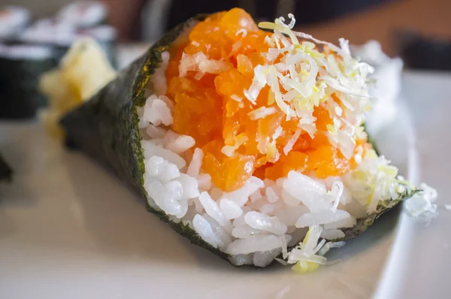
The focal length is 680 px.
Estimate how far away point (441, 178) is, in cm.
16.6
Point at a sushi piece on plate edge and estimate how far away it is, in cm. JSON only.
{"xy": [244, 140], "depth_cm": 14.0}
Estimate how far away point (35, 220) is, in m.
0.165
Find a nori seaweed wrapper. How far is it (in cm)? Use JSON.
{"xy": [124, 136], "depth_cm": 15.5}
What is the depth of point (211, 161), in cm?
14.1
